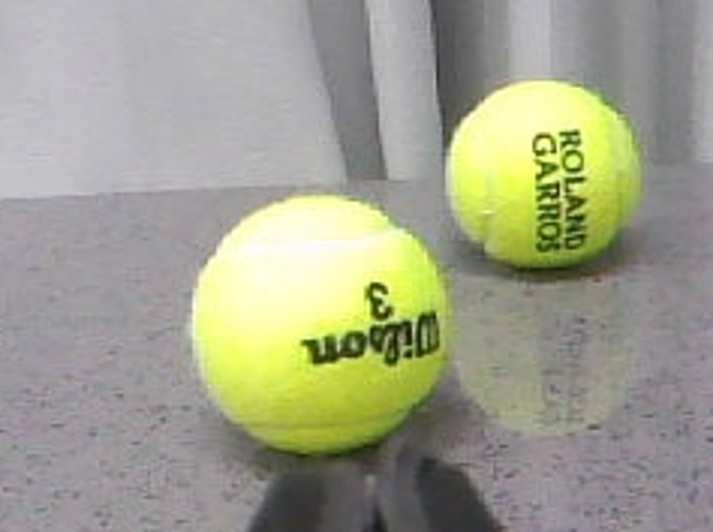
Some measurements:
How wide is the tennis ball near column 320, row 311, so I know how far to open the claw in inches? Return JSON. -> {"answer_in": 2.6}
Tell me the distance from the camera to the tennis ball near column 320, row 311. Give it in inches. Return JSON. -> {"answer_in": 14.4}
